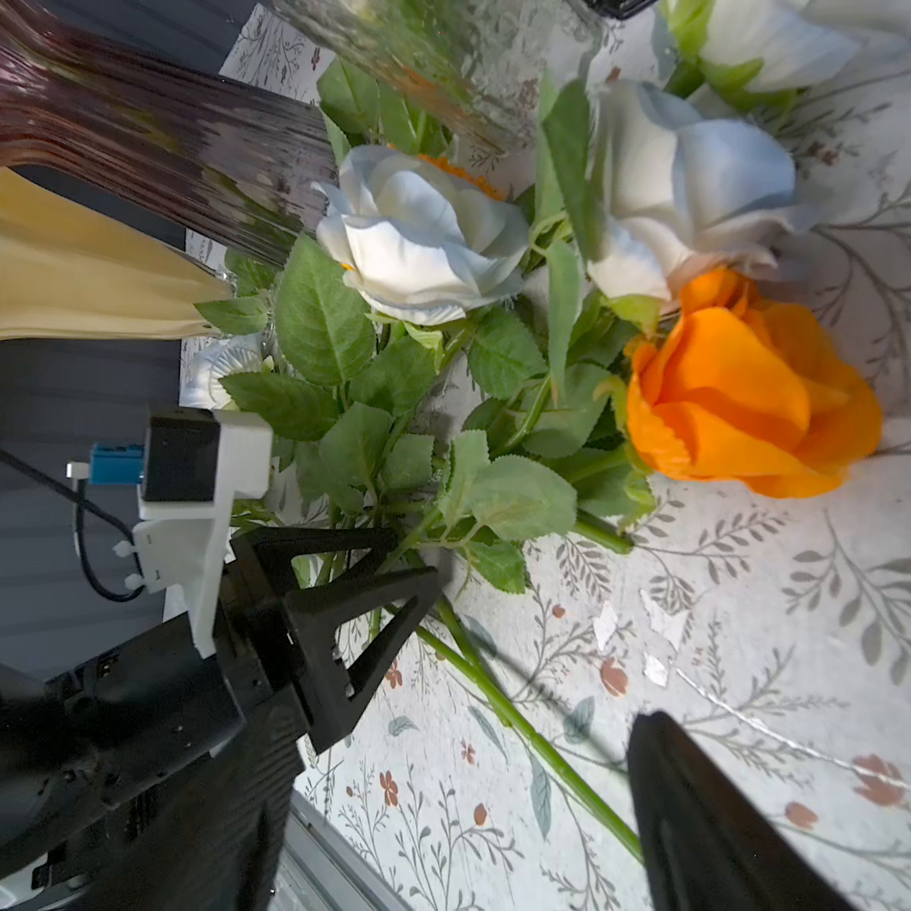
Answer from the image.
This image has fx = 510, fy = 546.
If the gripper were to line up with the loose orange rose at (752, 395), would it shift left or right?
Right
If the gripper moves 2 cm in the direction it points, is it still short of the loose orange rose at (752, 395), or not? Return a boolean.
True
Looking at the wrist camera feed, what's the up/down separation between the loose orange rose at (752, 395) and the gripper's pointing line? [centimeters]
4.3 cm up
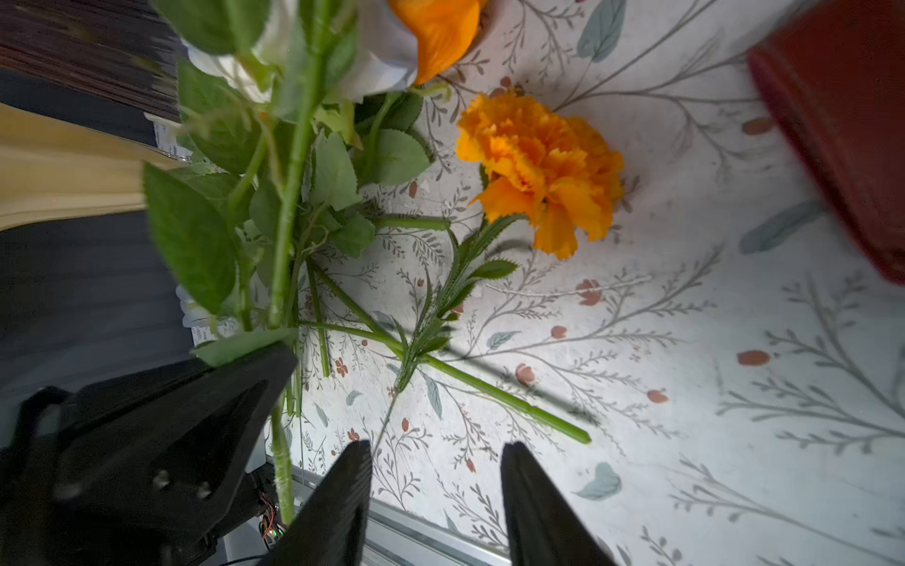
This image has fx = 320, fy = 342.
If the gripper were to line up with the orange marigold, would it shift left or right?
Right
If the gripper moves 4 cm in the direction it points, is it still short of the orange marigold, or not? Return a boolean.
True
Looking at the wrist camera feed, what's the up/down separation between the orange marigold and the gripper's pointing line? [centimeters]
7.1 cm up
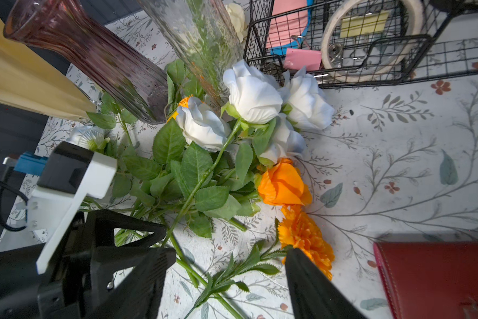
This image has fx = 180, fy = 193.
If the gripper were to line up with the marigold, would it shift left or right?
Right
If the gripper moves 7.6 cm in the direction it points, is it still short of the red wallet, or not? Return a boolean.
False
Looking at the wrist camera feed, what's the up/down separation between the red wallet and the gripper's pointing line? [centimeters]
7.3 cm down
